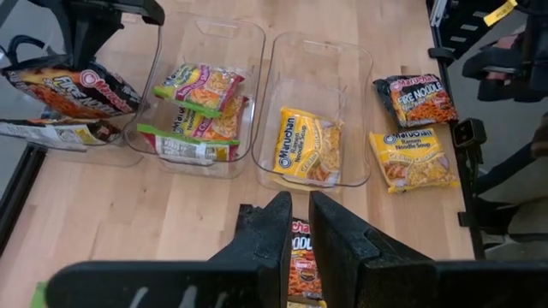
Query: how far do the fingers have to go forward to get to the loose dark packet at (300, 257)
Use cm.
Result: Approximately 22.8 cm.
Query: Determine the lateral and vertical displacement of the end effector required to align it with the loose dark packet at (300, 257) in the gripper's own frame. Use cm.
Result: Right by 2.3 cm, then down by 21.6 cm.
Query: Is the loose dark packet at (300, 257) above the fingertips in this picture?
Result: No.
